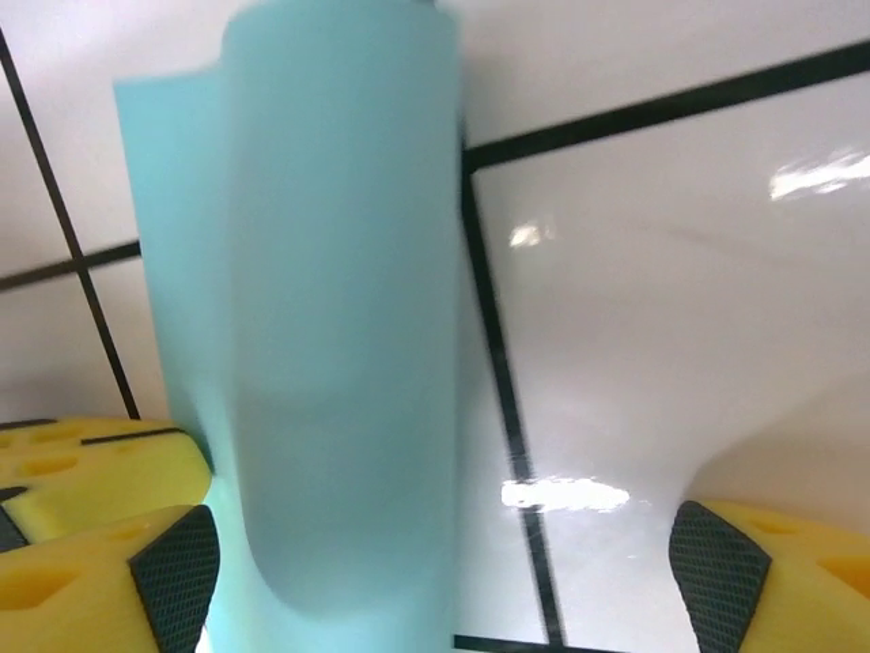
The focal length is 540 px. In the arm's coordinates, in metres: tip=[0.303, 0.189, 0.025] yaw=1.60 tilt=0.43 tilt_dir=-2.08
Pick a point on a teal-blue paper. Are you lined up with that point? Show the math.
Teal-blue paper: at (294, 173)
Going straight down, the gripper lands at: (474, 485)
Gap right in the picture ≈ -0.014 m
Gap up in the picture ≈ 0.059 m
Picture right, in the arm's axes = (cos(yaw), sin(yaw)) = (cos(1.60), sin(1.60)) = (-0.029, 1.000)
Picture up, in the arm's axes = (-sin(yaw), cos(yaw)) = (-1.000, -0.029)
Move = gap right × picture right + gap up × picture up = -0.014 × (-0.029, 1.000) + 0.059 × (-1.000, -0.029) = (-0.059, -0.016) m
New position = tip + move = (0.303, 0.189) + (-0.059, -0.016) = (0.244, 0.173) m
Length of the move = √((-0.059)² + (-0.016)²) = 0.061 m
Lined up (within 0.02 m)? 0.061 ≥ 0.02, so no
